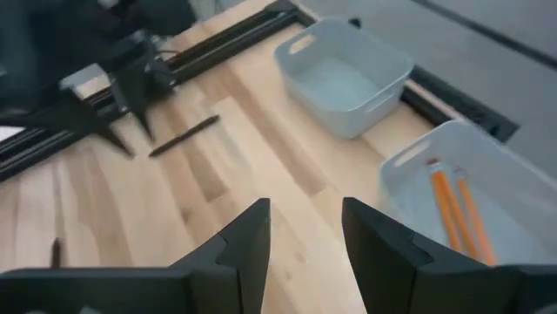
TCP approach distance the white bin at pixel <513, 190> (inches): 7.8
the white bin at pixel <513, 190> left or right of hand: right
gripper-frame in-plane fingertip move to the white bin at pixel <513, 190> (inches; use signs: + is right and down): 10.4, 3.7
